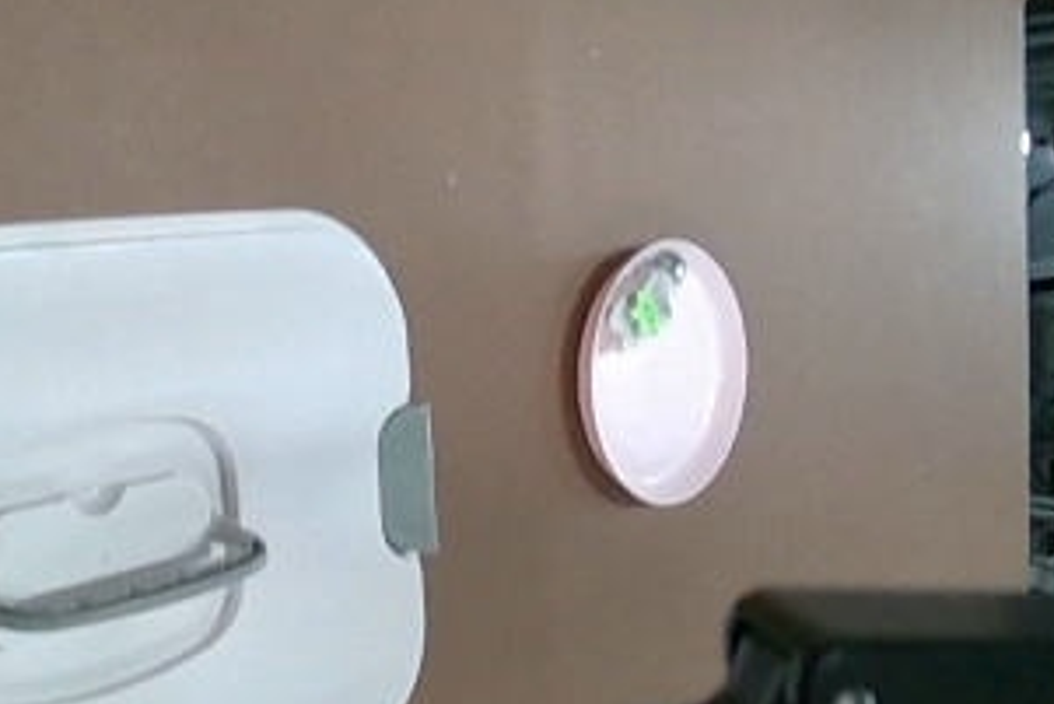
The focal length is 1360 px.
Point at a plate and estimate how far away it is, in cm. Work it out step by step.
Position in the image: (660, 352)
Endpoints: (663, 239), (663, 502)
Span in the image = 502 − 239 = 263 px
Physical span ≈ 18.3 cm
Distance from the camera = focal length × physical span ÷ span in the image = 1360 × 18.3 ÷ 263 = 94.6 cm
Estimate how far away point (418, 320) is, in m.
0.81
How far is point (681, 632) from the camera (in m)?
0.99
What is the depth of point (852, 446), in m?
1.16
